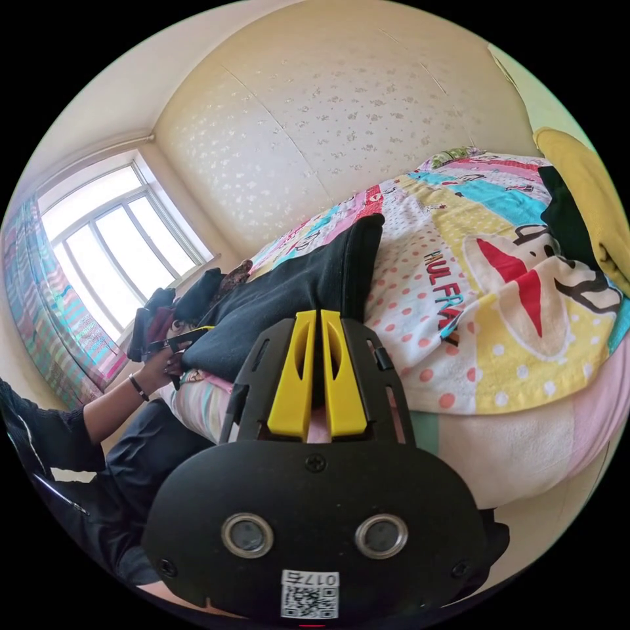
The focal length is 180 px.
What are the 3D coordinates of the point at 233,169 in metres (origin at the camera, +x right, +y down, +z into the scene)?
(-0.709, -1.327, 1.205)

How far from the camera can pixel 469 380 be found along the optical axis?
66 mm

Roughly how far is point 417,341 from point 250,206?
1.822 m

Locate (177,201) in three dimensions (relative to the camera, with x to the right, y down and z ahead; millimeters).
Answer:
(-1385, -1210, 1323)

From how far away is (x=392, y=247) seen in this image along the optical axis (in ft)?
0.762

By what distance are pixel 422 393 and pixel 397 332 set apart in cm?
4.7

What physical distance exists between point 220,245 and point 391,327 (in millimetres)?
2070

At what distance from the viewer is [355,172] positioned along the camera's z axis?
102.5 centimetres

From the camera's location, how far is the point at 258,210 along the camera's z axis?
4.767 feet

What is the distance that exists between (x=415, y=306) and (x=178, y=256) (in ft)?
6.963

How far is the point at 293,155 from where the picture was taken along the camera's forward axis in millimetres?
1034

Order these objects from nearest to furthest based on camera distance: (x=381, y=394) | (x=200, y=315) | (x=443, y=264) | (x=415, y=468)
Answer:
(x=415, y=468) < (x=381, y=394) < (x=443, y=264) < (x=200, y=315)

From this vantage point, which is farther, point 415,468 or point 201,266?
point 201,266

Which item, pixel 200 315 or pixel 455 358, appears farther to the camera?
pixel 200 315

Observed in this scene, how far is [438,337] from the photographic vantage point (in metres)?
0.085

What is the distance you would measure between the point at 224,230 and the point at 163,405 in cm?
186.1

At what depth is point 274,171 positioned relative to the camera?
3.807ft

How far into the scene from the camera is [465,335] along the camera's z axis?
7.9 centimetres

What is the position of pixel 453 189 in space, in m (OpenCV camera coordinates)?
(0.337, -0.313, 0.294)

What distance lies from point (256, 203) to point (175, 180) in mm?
1069

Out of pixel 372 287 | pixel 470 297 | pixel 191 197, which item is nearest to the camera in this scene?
pixel 470 297

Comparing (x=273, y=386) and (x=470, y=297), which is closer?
(x=273, y=386)

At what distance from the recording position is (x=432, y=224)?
213 millimetres
